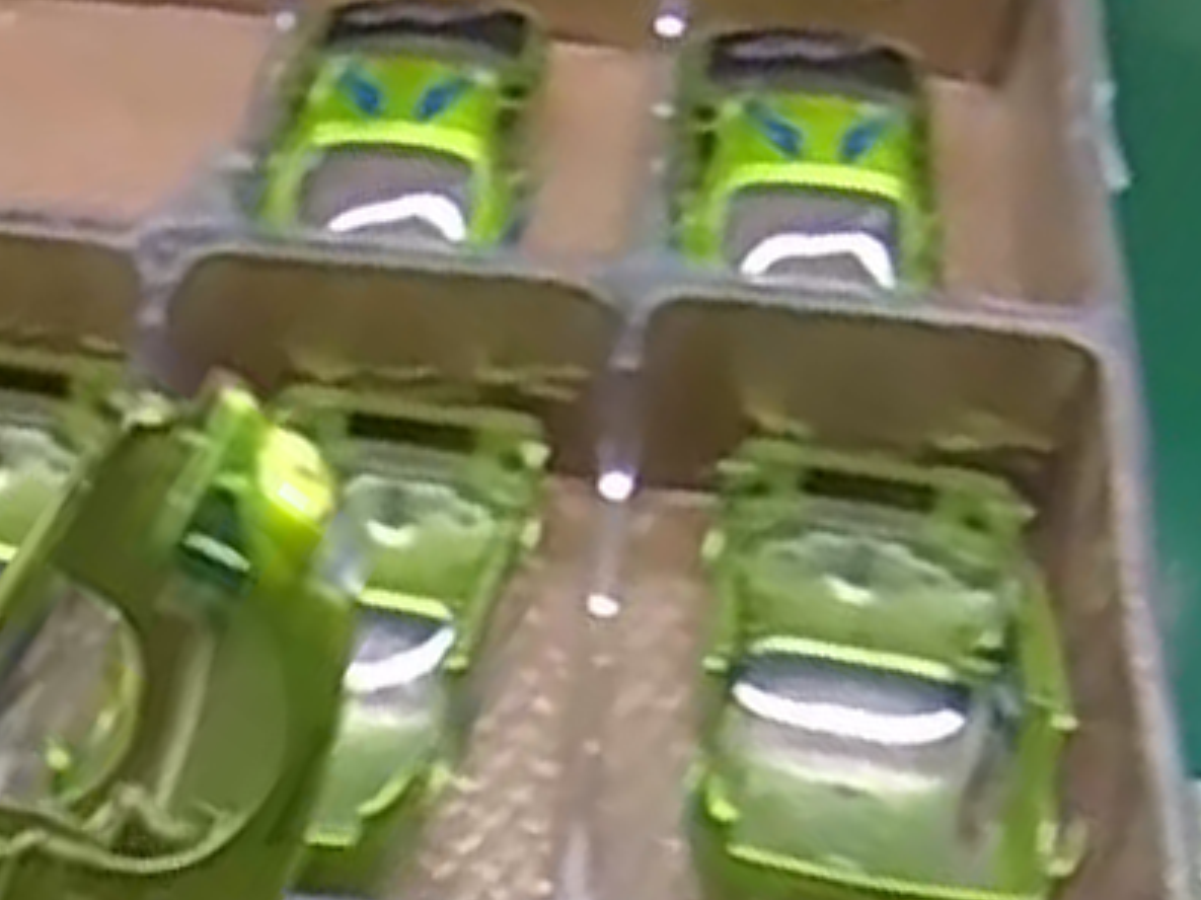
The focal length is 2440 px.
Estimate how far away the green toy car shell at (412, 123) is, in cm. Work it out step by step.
Endpoints: (267, 159), (517, 157)
Actual size ≈ 5.0 cm
Size in pixels = √((517 - 267)² + (159 - 157)²) = 250 px
Depth = focal length × actual size / size in pixels = 2440 × 5.0 / 250 = 48.8 cm
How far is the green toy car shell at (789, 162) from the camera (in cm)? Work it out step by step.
Endpoints: (804, 35), (804, 284)
Actual size ≈ 4.9 cm
Size in pixels = 284 - 35 = 249 px
Depth = focal length × actual size / size in pixels = 2440 × 4.9 / 249 = 48.0 cm
